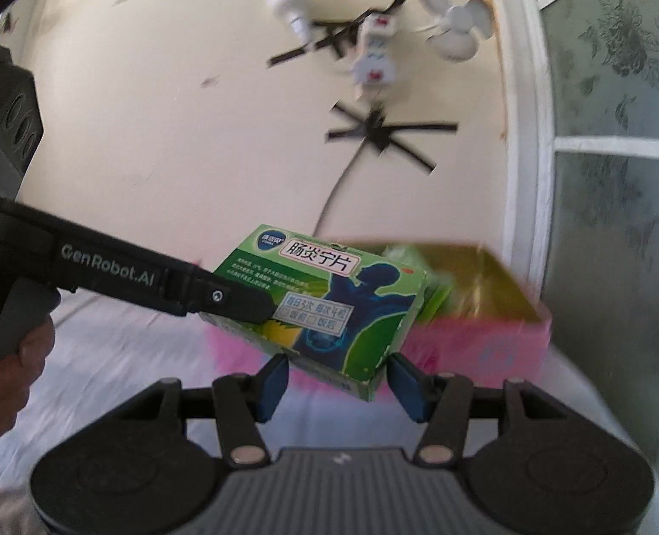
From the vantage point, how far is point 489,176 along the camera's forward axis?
0.514 m

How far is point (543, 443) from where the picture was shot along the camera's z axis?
48 mm

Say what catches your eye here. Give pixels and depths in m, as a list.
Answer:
- table (119,376): 0.296 m

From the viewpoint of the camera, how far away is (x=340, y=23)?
0.451 meters

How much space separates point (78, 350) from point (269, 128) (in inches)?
18.79

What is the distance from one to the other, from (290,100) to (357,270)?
46.7cm

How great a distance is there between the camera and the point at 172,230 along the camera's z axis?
0.595 m

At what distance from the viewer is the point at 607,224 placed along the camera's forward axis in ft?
1.046

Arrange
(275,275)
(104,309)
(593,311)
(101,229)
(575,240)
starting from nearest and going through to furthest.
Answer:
(275,275), (593,311), (575,240), (104,309), (101,229)

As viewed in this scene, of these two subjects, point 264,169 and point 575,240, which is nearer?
point 575,240

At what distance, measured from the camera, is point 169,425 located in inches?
2.37

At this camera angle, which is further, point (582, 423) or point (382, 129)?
point (382, 129)

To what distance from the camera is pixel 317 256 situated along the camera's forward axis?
164 millimetres

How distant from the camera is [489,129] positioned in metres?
0.488

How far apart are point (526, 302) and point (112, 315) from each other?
61.8cm

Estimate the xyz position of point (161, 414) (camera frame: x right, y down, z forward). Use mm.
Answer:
(-43, 36, 66)

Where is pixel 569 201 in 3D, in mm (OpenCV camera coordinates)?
(395, -117, 412)

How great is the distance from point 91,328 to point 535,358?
596 millimetres
